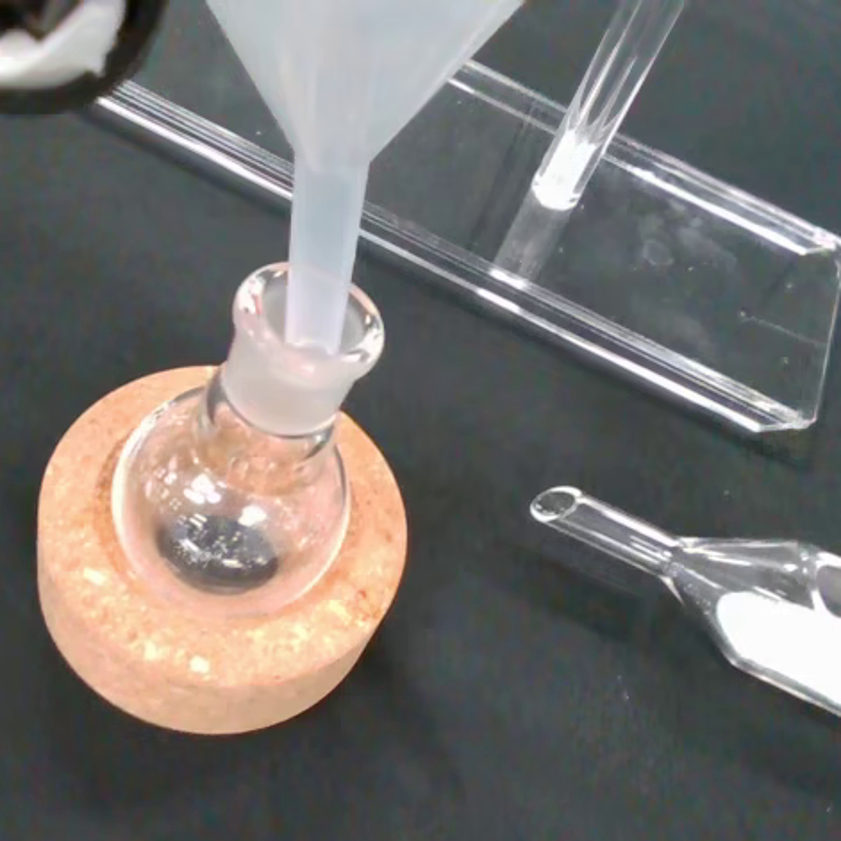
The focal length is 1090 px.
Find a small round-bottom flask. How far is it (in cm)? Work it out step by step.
Location: (231, 486)
Edge pixels: (147, 419), (340, 457)
Span in the image = sqrt((340 - 147)^2 + (457 - 419)^2) = 197 px
Physical span: about 4.0 cm
Depth = focal length * physical span / span in the image = 1090 * 4.0 / 197 = 22.1 cm
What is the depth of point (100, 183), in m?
0.317
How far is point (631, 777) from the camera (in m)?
0.250
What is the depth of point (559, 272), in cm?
33.8
